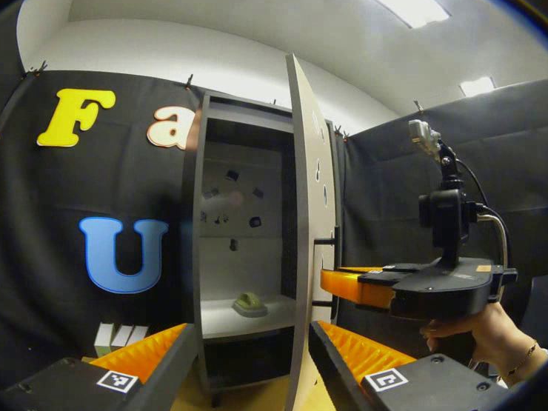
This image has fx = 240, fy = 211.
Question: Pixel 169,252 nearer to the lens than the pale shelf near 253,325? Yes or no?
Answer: no

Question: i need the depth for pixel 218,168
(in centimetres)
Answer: 82.6 centimetres

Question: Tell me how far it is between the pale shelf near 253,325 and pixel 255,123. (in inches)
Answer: 23.5 inches

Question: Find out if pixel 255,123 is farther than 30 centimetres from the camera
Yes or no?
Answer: yes

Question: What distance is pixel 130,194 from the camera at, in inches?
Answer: 29.9 inches

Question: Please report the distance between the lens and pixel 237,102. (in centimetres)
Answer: 57.7 centimetres

